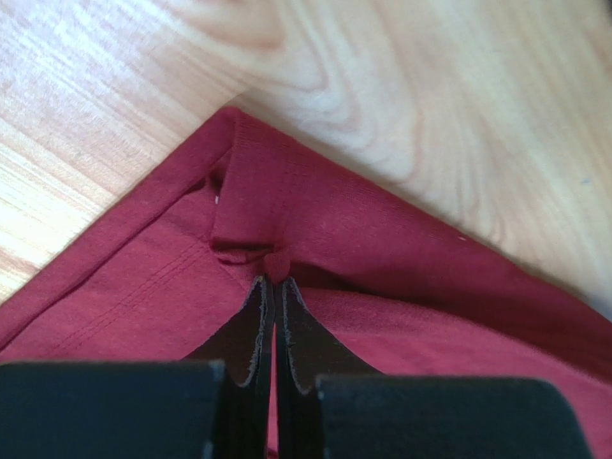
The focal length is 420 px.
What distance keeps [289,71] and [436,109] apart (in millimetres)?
51

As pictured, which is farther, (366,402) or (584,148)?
(584,148)

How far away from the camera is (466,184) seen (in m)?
0.162

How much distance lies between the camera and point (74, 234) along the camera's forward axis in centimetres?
14.6

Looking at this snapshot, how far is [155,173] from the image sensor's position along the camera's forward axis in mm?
135

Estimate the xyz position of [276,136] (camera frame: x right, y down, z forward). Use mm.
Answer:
(-10, -30, 133)

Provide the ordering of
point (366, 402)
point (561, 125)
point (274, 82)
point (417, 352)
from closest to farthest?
point (366, 402), point (274, 82), point (561, 125), point (417, 352)

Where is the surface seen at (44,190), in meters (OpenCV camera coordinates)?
(-0.088, -0.013, 0.133)

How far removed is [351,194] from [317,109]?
3.3 cm

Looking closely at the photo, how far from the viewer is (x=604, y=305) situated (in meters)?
0.229

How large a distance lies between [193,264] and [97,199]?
0.139 ft

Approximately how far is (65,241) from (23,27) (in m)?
0.074

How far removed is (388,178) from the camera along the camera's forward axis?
6.08 inches

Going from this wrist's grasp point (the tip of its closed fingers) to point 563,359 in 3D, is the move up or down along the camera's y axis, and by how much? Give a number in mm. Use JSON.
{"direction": "down", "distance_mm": 50}

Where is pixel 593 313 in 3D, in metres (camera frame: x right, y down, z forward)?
(0.147, 0.043, 0.220)

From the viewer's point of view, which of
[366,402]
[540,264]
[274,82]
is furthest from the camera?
[540,264]

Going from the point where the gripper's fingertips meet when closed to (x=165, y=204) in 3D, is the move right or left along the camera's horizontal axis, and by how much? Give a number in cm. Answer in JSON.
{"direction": "left", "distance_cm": 3.8}

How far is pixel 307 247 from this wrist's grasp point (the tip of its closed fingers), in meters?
0.022

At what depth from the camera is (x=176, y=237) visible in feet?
0.491

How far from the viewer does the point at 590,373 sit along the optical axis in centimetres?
23.8

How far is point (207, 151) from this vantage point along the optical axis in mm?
133

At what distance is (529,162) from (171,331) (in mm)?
161

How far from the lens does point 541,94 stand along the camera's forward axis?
14.4 centimetres

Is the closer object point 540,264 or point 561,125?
point 561,125

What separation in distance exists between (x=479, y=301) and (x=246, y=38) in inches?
6.21

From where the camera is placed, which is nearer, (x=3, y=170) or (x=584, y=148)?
(x=3, y=170)

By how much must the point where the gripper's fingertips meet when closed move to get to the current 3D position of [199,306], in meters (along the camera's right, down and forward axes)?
(-0.034, 0.012, 0.024)
